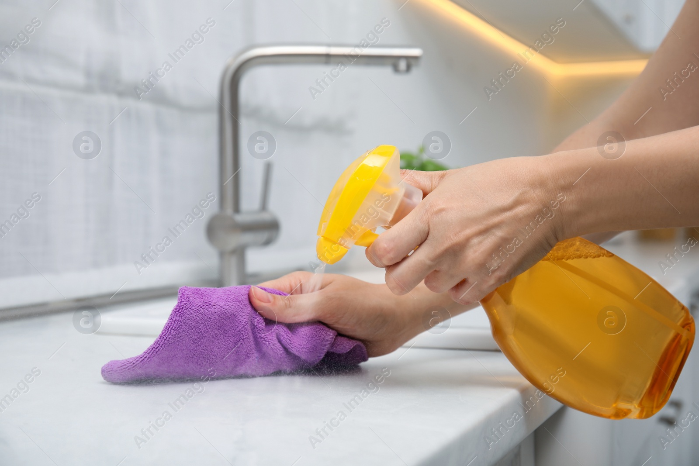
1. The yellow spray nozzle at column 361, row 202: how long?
83 millimetres
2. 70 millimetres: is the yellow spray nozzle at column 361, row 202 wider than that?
no
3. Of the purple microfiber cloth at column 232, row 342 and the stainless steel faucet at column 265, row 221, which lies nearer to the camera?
the purple microfiber cloth
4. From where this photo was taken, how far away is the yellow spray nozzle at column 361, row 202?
505 millimetres
